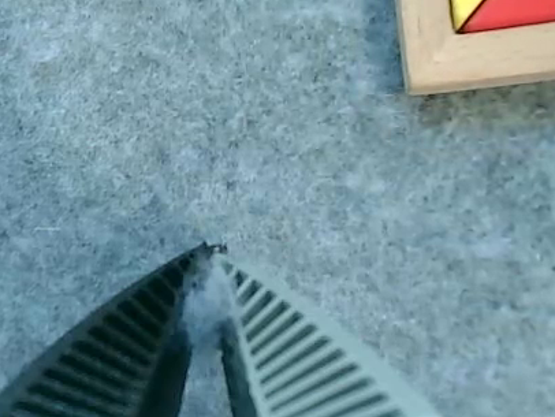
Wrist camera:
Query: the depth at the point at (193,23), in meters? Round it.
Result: I'd estimate 0.14 m.
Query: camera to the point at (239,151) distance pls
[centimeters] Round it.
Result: Maybe 14 cm.
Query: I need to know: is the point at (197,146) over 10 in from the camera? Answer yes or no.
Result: No.
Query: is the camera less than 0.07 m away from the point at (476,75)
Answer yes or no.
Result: No.
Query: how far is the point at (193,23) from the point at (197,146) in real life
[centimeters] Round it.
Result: ~3 cm
